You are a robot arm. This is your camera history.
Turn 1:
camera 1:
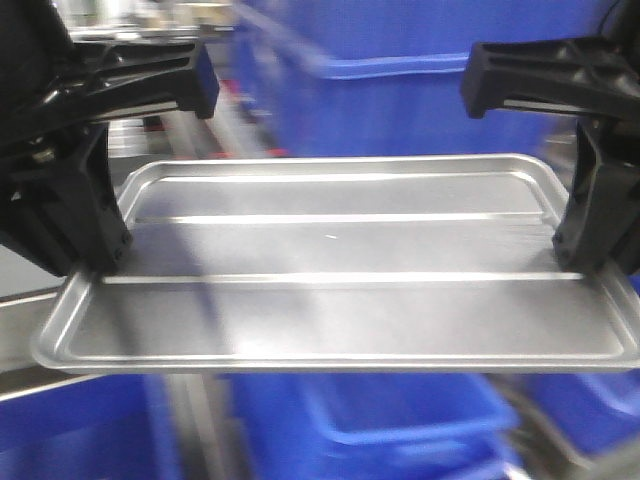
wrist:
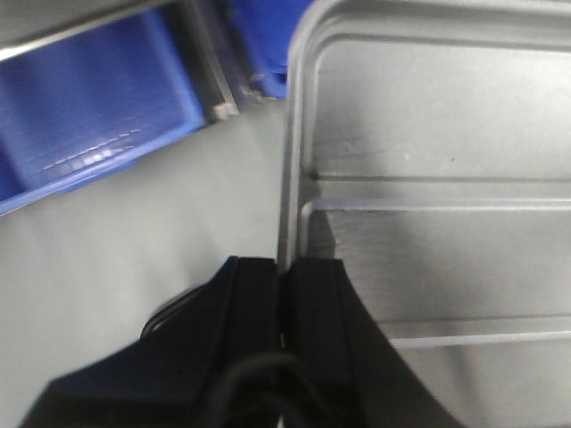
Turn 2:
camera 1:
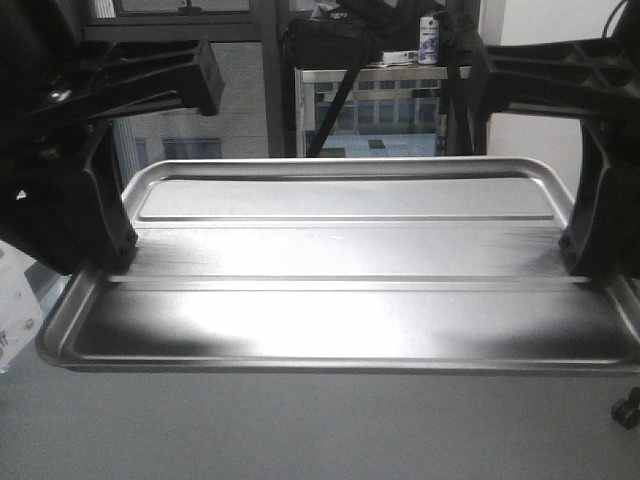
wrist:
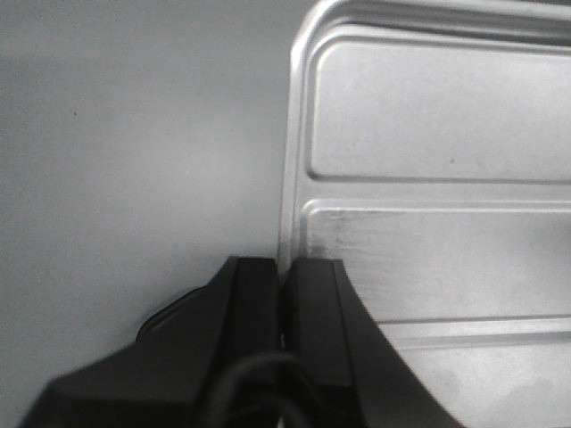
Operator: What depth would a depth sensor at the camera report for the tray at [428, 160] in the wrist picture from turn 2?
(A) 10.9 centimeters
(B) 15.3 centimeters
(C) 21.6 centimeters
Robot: (B) 15.3 centimeters
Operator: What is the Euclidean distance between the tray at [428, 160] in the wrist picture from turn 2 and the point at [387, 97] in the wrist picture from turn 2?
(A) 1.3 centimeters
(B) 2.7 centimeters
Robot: (B) 2.7 centimeters
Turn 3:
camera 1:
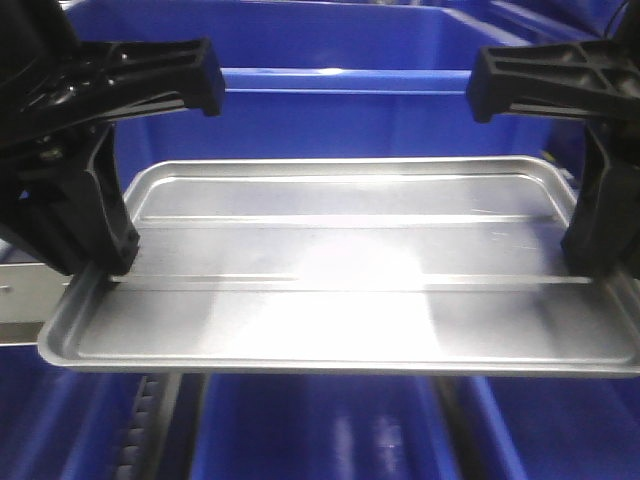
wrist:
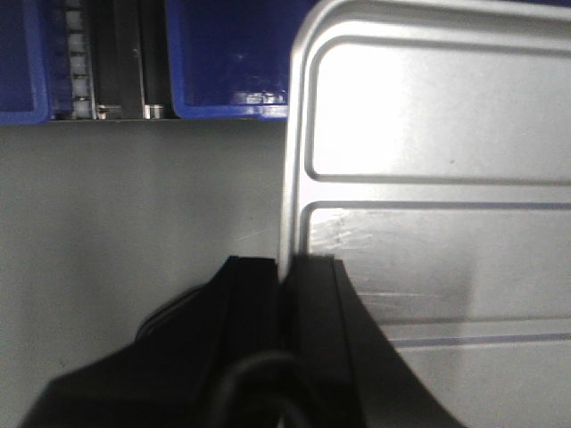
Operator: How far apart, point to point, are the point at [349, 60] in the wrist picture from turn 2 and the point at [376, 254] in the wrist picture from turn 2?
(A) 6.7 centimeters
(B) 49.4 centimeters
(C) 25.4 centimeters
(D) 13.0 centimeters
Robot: (A) 6.7 centimeters
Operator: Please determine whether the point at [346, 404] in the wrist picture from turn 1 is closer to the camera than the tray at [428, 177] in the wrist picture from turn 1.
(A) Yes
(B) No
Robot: (A) Yes
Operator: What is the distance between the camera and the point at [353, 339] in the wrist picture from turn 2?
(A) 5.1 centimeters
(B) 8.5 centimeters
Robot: (B) 8.5 centimeters
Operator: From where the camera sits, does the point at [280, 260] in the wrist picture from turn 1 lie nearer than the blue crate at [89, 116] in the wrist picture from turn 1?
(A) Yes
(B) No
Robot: (A) Yes
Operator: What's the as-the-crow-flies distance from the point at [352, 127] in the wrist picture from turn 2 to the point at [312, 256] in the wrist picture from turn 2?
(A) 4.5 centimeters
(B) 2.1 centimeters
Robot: (A) 4.5 centimeters
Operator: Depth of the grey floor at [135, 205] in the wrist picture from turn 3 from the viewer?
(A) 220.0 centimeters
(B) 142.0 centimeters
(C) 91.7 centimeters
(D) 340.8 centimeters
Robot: (C) 91.7 centimeters
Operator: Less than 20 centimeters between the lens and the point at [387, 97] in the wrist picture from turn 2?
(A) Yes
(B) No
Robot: (A) Yes
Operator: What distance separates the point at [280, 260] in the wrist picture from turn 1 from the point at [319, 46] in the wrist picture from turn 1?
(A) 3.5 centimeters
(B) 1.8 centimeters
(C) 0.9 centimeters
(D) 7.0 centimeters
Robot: (D) 7.0 centimeters
